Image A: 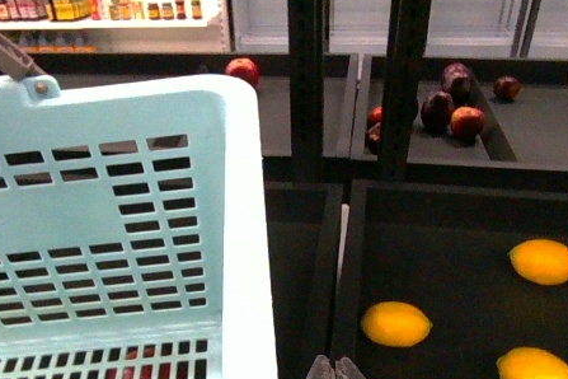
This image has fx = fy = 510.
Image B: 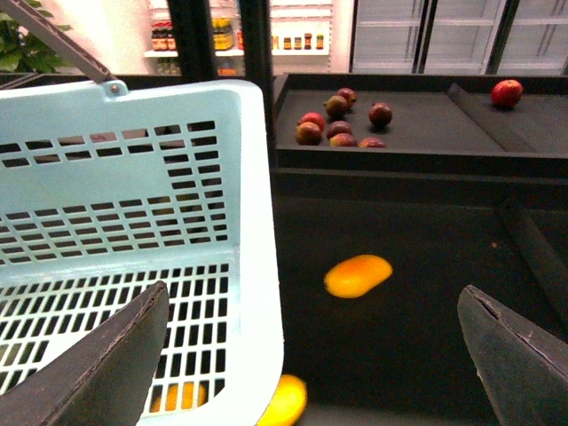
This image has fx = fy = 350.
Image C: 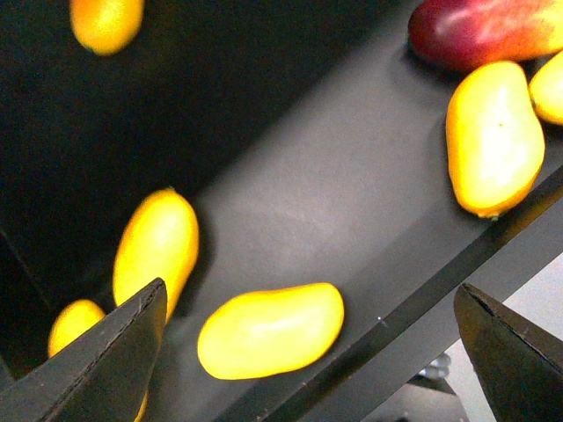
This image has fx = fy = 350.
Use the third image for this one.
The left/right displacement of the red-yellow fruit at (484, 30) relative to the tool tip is one hundred twenty millimetres to the right.
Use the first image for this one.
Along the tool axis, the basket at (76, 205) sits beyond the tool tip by two hundred twenty-eight millimetres.
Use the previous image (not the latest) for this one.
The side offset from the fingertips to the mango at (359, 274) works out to one hundred three millimetres to the right.
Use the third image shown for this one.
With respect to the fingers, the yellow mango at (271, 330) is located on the left.
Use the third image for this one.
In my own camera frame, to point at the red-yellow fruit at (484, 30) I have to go up.
